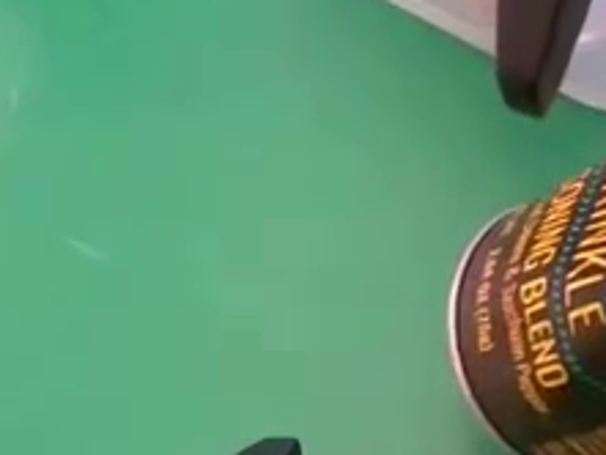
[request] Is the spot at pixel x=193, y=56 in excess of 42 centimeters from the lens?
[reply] nope
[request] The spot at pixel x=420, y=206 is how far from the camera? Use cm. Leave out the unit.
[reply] 18.9
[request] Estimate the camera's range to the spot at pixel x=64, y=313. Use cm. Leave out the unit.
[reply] 19.5
